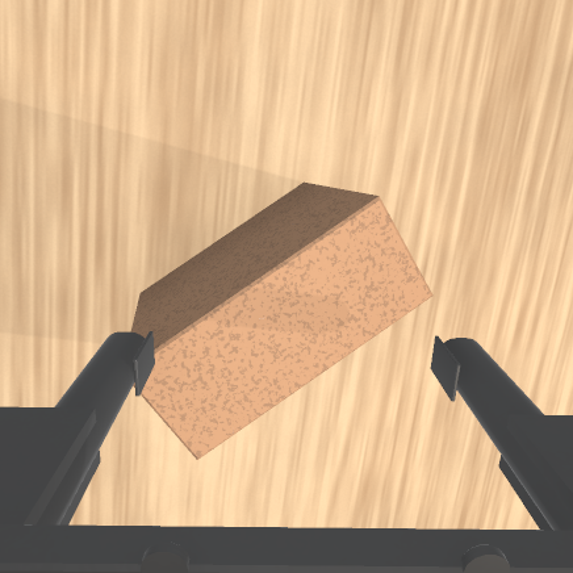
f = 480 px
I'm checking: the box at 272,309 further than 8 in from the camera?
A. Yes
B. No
B
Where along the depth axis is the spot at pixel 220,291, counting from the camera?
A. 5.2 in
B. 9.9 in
A
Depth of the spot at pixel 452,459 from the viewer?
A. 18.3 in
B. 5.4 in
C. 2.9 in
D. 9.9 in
D
